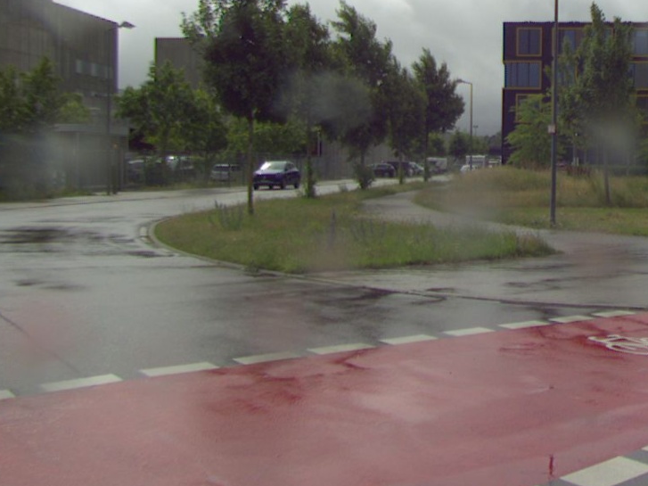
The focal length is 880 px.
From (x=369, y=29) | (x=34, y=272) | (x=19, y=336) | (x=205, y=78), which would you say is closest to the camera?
(x=19, y=336)

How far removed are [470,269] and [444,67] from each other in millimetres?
53366

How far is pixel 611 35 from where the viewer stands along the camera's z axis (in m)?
30.9

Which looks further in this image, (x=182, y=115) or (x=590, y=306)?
(x=182, y=115)

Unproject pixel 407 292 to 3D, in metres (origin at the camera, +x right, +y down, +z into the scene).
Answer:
(1.07, 0.61, 11.15)

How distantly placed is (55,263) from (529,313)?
26.6 ft

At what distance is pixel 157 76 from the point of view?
5072cm

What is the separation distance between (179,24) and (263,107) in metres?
3.23

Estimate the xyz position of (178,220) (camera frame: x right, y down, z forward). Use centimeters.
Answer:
(-327, -52, 2156)

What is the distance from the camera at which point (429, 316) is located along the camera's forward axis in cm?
920

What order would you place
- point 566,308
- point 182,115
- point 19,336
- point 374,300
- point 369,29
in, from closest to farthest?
point 19,336 < point 566,308 < point 374,300 < point 369,29 < point 182,115

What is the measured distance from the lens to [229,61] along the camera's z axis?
76.0ft

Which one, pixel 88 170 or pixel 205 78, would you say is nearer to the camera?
pixel 205 78

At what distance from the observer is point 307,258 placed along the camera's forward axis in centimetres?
1381

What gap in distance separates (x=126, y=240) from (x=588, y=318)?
11219 mm

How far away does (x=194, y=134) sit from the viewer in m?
50.4

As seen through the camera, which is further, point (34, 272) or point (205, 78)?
point (205, 78)

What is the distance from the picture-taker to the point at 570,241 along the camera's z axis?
1715 cm

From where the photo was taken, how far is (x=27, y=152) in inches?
1503

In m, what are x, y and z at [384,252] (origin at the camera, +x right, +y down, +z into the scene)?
(1.02, 0.16, 14.69)

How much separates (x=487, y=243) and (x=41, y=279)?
7.07m

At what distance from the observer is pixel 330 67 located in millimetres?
34279

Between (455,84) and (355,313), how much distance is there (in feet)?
188
